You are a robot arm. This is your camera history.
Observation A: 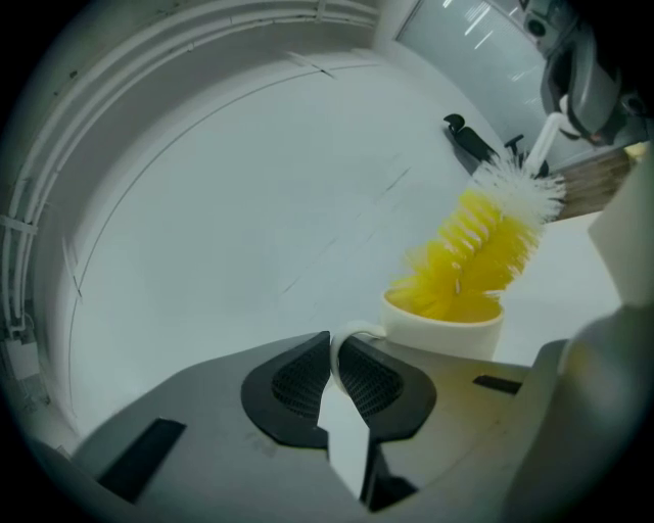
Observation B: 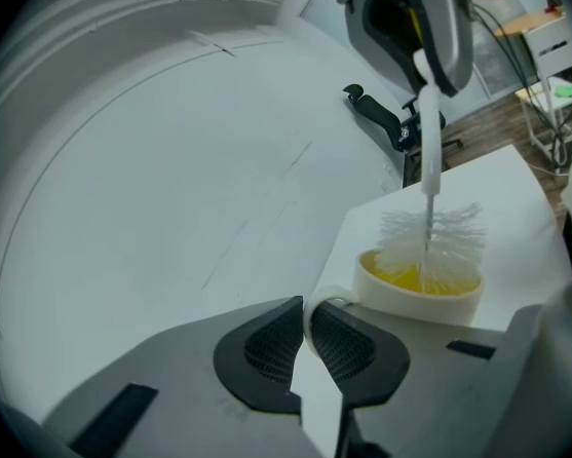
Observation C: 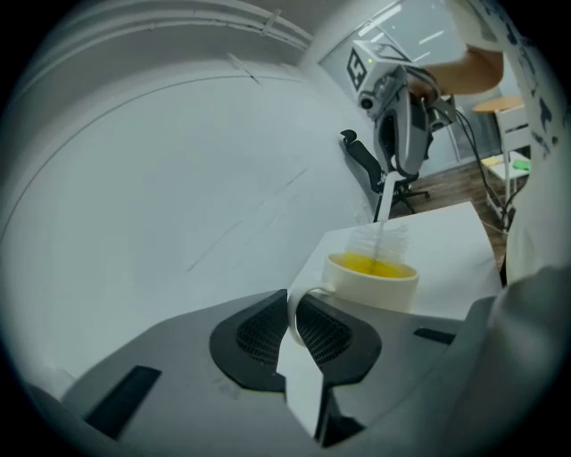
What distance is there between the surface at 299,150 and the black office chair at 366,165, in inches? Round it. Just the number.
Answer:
35
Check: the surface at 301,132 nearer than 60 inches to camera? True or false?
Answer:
true
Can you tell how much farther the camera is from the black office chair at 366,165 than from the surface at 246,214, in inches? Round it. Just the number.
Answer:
27
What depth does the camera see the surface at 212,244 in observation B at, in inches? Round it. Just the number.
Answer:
24
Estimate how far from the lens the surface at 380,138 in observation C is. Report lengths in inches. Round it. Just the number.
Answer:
6
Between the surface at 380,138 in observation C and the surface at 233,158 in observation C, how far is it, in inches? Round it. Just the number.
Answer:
29
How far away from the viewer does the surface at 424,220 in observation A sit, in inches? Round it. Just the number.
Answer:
32
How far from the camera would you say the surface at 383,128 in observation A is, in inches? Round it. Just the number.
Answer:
32
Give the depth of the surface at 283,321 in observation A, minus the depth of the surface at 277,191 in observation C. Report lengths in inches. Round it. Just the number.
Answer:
-8
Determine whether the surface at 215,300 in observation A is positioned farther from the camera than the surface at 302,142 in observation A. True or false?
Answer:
false
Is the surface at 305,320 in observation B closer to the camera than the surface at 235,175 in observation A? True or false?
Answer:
true
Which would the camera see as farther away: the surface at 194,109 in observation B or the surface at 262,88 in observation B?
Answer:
surface at 262,88 in observation B
